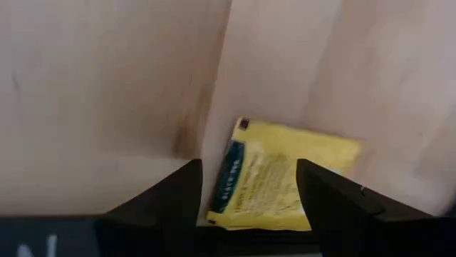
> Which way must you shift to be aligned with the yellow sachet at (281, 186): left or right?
right
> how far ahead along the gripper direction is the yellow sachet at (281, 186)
15 millimetres
